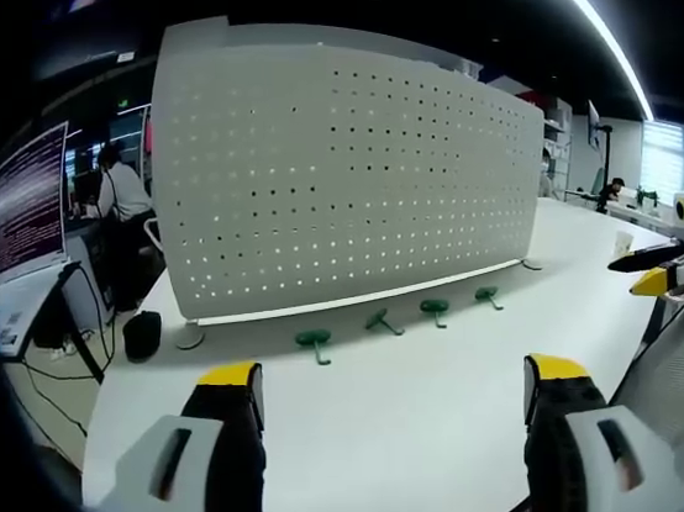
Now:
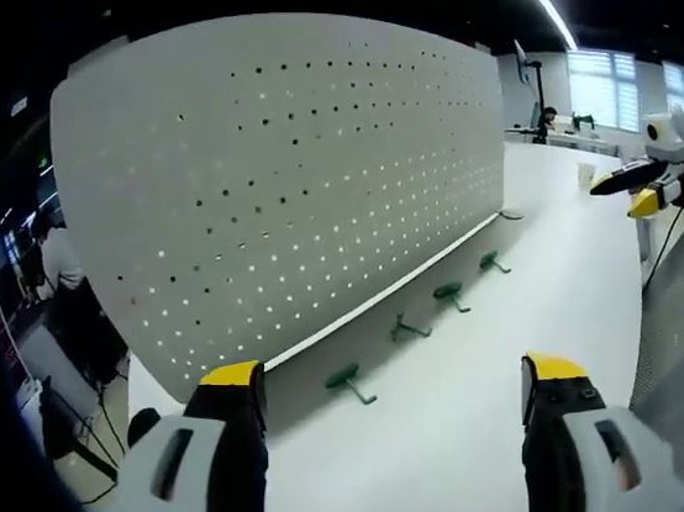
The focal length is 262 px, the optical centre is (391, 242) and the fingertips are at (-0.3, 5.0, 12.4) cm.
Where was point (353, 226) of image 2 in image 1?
[368, 228]
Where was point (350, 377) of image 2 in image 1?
[319, 342]
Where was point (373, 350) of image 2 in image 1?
[347, 330]
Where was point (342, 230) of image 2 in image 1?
[356, 227]
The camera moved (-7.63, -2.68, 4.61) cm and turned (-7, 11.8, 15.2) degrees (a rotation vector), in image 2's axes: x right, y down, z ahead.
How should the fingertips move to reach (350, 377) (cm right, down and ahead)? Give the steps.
Match in image 1: (319, 342)
Lens distortion: significant, but it mostly cancels in the depth
Corrected for the turn = (319, 342) rotated by (7, -11.8, -15.2) degrees = (288, 335)
Parallax in x = 288 - 350 = -62 px
Pixels from centre = 288 - 391 = -103 px
Depth = (focal length * move right - pixels from centre * move ahead) / parallax = (262 * (-7.63) - (-103) * 4.61) / (-62) = (-1999.06 - (-474.83)) / (-62) = -1524.23 / (-62) = 24.6 cm
Right of the camera ~ -4.2 cm
Down from the camera ~ 14.3 cm
From the fingertips = (right, down, depth) - fingertips = (-4.2, 14.3, 24.6) - (-0.3, 5.0, 12.4) = (-3.9, 9.3, 12.2) cm
Between the fingers? no
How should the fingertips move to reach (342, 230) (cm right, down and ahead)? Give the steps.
Match in image 1: (356, 227)
Lens distortion: small
Corrected for the turn = (356, 227) rotated by (7, -11.8, -15.2) degrees = (291, 211)
Parallax in x = 291 - 342 = -51 px
Pixels from centre = 291 - 391 = -100 px
Depth = (focal length * move right - pixels from centre * move ahead) / parallax = (262 * (-7.63) - (-100) * 4.61) / (-51) = (-1999.06 - (-461)) / (-51) = -1538.06 / (-51) = 30.2 cm
Right of the camera = (x - centre x) * depth / focal length = (342 - 391) * 30.2 / 262 = -5.6 cm
Down from the camera = (y - centre y) * depth / focal length = (230 - 242) * 30.2 / 262 = -1.4 cm
From the fingertips = (right, down, depth) - fingertips = (-5.6, -1.4, 30.2) - (-0.3, 5.0, 12.4) = (-5.3, -6.4, 17.8) cm
Between the fingers? no
